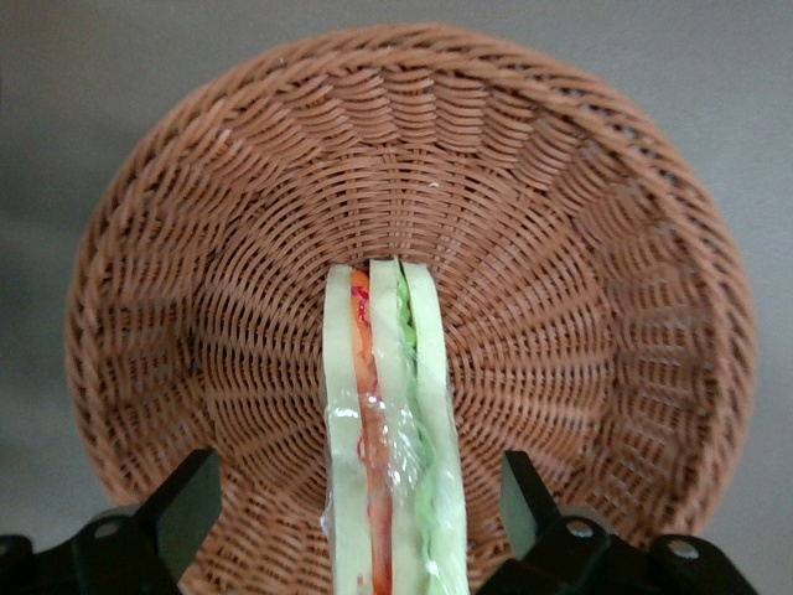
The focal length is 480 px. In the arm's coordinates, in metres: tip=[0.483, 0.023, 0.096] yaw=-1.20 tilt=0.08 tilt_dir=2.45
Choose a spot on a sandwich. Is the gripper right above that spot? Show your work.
Sandwich: pixel (389, 428)
Spot straight below the gripper: (370, 435)
Offset right in the picture ~ 0.007 m
Offset up in the picture ~ 0.001 m
Picture right, in the arm's axes = (cos(yaw), sin(yaw)) = (cos(-1.20), sin(-1.20)) = (0.362, -0.932)
Picture up, in the arm's axes = (-sin(yaw), cos(yaw)) = (0.932, 0.362)
Move = offset right * picture right + offset up * picture up = 0.007 * (0.362, -0.932) + 0.001 * (0.932, 0.362) = (0.003, -0.006) m
Goal = tip + move = (0.483, 0.023) + (0.003, -0.006) = (0.486, 0.017) m
Distance to move = sqrt(0.003**2 + (-0.006)**2) = 0.007 m
Lined up (within 0.02 m)? 0.007 < 0.02, so yes
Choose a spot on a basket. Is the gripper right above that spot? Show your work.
Basket: pixel (582, 310)
Spot straight below the gripper: (370, 435)
Offset right in the picture ~ 0.097 m
Offset up in the picture ~ 0.032 m
Picture right, in the arm's axes = (cos(yaw), sin(yaw)) = (cos(-1.20), sin(-1.20)) = (0.362, -0.932)
Picture up, in the arm's axes = (-sin(yaw), cos(yaw)) = (0.932, 0.362)
Move = offset right * picture right + offset up * picture up = 0.097 * (0.362, -0.932) + 0.032 * (0.932, 0.362) = (0.065, -0.079) m
Goal = tip + move = (0.483, 0.023) + (0.065, -0.079) = (0.548, -0.056) m
Distance to move = sqrt(0.065**2 + (-0.079)**2) = 0.102 m
Lined up (within 0.02 m)? 0.102 >= 0.02, so no
